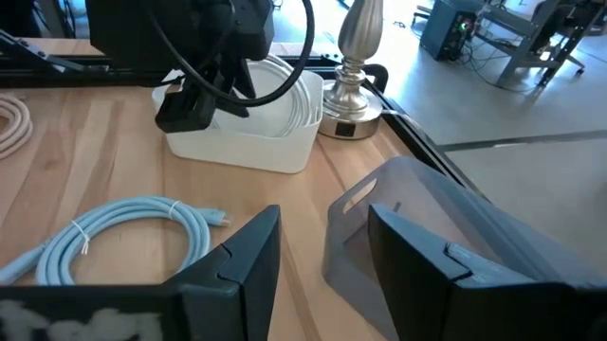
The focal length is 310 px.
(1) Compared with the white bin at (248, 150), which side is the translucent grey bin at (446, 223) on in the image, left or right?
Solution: right
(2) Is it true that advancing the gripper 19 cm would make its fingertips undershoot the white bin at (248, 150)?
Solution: yes
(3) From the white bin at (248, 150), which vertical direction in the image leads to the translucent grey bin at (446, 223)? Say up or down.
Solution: down
